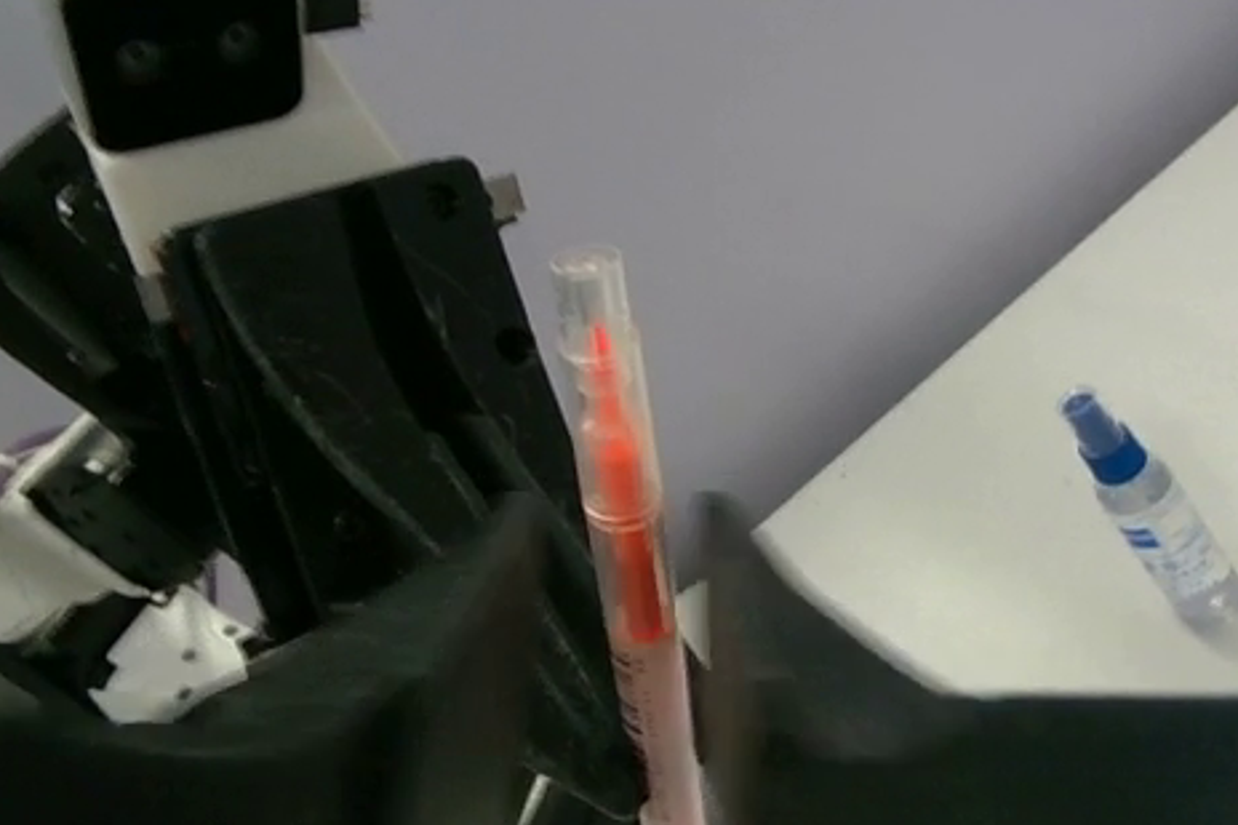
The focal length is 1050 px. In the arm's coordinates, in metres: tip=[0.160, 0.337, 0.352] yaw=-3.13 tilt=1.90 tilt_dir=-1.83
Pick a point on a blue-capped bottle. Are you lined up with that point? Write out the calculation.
Blue-capped bottle: at (1140, 492)
Where the gripper would land if lowered vertically: below the image
Error right in the image ≈ 0.070 m
Error up in the image ≈ 0.240 m
Image right, in the arm's axes = (cos(yaw), sin(yaw)) = (cos(-3.13), sin(-3.13)) = (-1.000, -0.012)
Image up, in the arm's axes = (-sin(yaw), cos(yaw)) = (0.012, -1.000)
Move = error right × image right + error up × image up = 0.070 × (-1.000, -0.012) + 0.240 × (0.012, -1.000) = (-0.067, -0.241) m
Target = tip + move = (0.160, 0.337) + (-0.067, -0.241) = (0.093, 0.096) m
Distance to move = √((-0.067)² + (-0.241)²) = 0.250 m
Lined up (within 0.02 m)? 0.250 ≥ 0.02, so no
